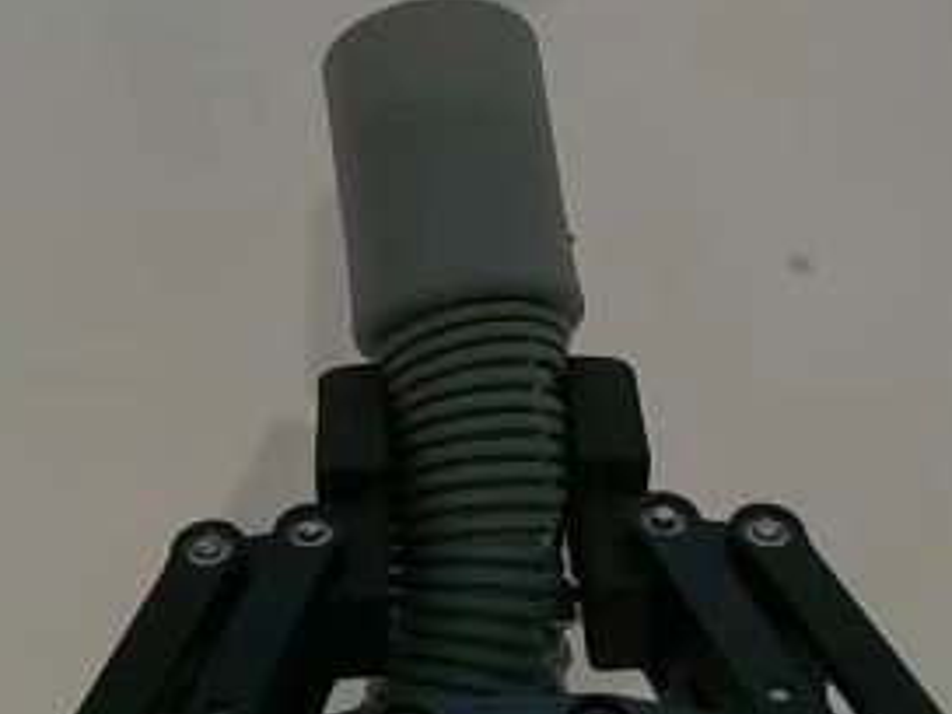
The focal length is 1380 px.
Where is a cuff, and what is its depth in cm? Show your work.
Pixel: (442, 155)
Endpoints: (339, 187), (553, 151)
Apparent size = √((553 − 339)² + (187 − 151)²) = 217 px
Real size ≈ 2.7 cm
Depth = focal length × real size ÷ apparent size = 1380 × 2.7 ÷ 217 = 17.2 cm
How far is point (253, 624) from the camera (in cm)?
14.1
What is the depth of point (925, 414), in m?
0.290
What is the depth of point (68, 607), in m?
0.243
